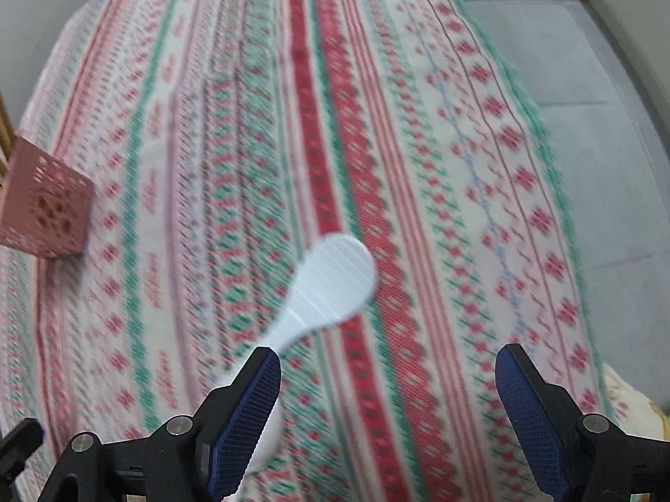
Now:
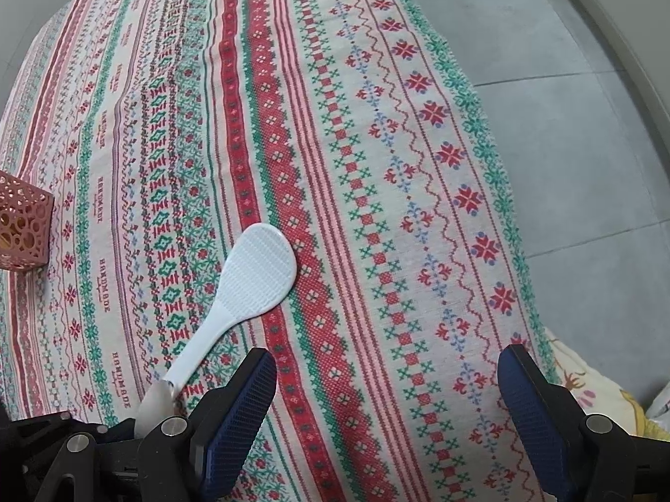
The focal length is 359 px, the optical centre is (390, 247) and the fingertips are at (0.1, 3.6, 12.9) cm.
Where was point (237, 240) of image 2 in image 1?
[314, 245]
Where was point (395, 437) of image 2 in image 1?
[466, 441]
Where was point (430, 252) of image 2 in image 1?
[506, 267]
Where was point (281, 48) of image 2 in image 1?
[358, 58]
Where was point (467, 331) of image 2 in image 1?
[537, 341]
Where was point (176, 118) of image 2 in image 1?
[243, 115]
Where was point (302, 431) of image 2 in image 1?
[373, 435]
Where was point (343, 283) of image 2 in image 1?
[424, 292]
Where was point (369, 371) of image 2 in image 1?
[446, 377]
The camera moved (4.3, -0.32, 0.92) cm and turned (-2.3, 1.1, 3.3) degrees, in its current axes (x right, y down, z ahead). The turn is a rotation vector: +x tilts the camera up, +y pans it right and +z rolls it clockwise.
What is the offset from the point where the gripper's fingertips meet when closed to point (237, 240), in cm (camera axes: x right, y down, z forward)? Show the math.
In image 1: (314, 245)
Lens distortion: too large to triangulate
Depth by eye ≈ 20.2 cm
Right of the camera ≈ -9.2 cm
Down from the camera ≈ -0.4 cm
Offset = (right, down, depth) - fingertips = (-9.2, -0.4, 20.2) - (0.1, 3.6, 12.9) = (-9.3, -4.0, 7.3) cm
Between the fingers? no
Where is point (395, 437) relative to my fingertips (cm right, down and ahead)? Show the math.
In image 1: (466, 441)
Lens distortion: too large to triangulate
Depth by eye ≈ 17.7 cm
Right of the camera ≈ 0.2 cm
Down from the camera ≈ 10.5 cm
Offset = (right, down, depth) - fingertips = (0.2, 10.5, 17.7) - (0.1, 3.6, 12.9) = (0.1, 6.9, 4.8) cm
Between the fingers? no
